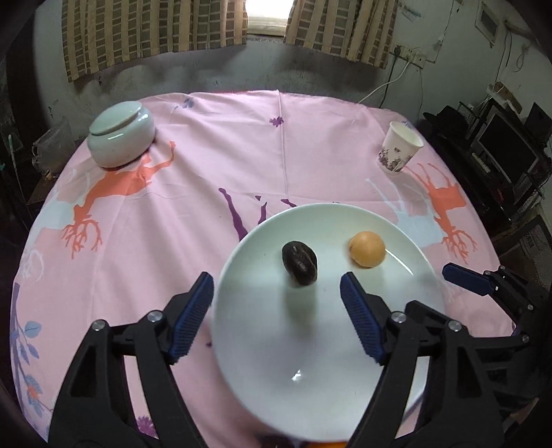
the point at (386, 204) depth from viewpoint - 30 cm
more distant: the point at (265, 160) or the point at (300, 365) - the point at (265, 160)
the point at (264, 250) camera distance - 21 cm
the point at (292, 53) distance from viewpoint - 73 cm
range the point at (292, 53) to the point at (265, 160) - 77 cm
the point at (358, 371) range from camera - 16 cm
